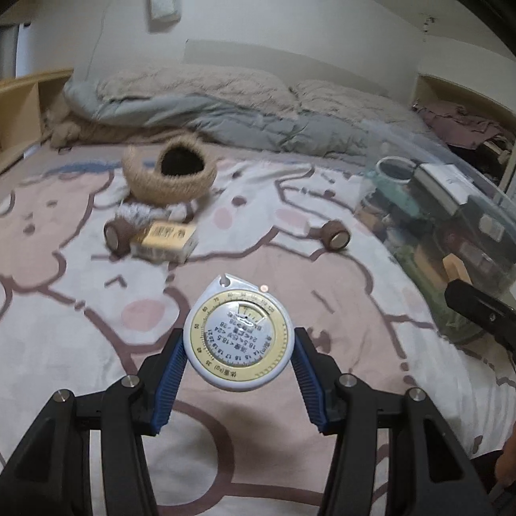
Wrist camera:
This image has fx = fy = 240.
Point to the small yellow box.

x=165, y=237

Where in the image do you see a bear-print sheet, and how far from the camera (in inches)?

x=40, y=317, 7.8 inches

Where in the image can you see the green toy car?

Not visible

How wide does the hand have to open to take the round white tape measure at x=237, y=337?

2.0 inches

